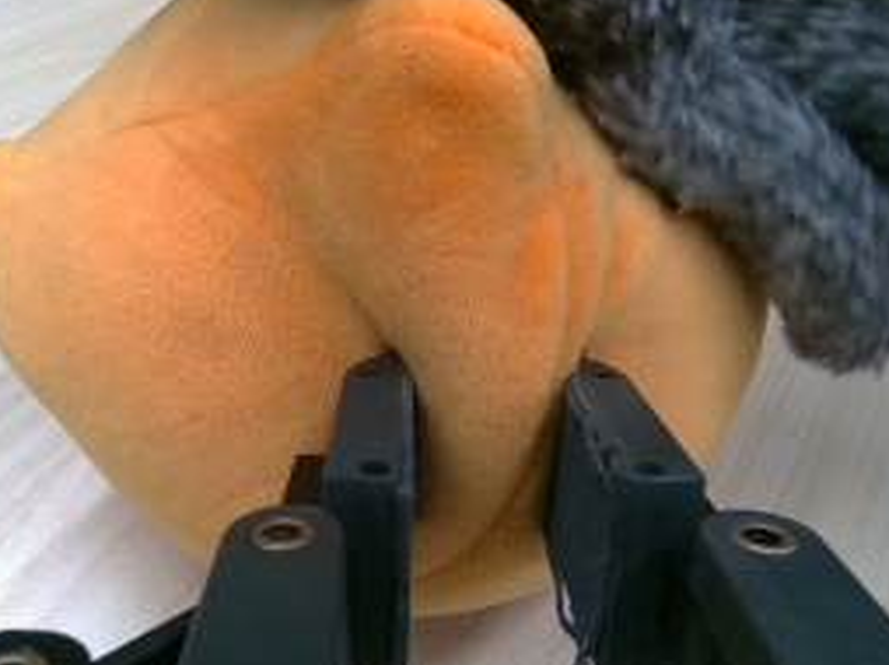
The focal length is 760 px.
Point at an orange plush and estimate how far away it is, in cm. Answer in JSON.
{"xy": [320, 190], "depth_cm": 8.8}
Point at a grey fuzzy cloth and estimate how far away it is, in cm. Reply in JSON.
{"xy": [831, 99], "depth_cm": 11.3}
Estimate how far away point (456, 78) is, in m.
0.076
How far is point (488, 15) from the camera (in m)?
0.076
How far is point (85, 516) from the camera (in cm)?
16.7
